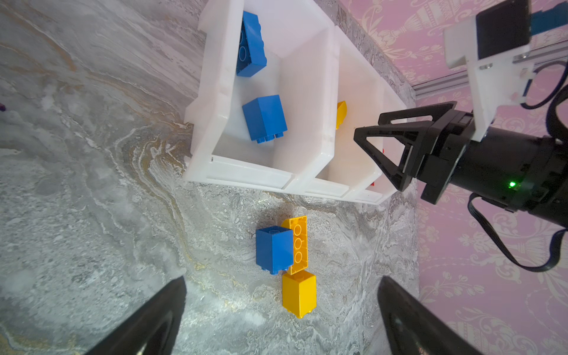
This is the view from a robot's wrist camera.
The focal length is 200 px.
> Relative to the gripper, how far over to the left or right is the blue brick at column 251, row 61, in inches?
Best guess: 1.2 inches left.
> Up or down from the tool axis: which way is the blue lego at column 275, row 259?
Go down.
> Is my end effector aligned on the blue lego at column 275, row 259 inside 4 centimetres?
No
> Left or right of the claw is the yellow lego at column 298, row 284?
Should be right.
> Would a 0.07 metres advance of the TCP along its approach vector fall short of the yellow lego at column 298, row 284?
Yes
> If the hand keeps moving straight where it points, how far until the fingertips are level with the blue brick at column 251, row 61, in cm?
Roughly 16.7 centimetres ahead of the tips.
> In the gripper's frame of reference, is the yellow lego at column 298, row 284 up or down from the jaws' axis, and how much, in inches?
It's 5.2 inches down.
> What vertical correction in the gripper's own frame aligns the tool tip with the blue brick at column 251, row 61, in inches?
You'd move 3.7 inches up.
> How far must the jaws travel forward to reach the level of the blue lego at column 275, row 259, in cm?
Roughly 9.2 centimetres.
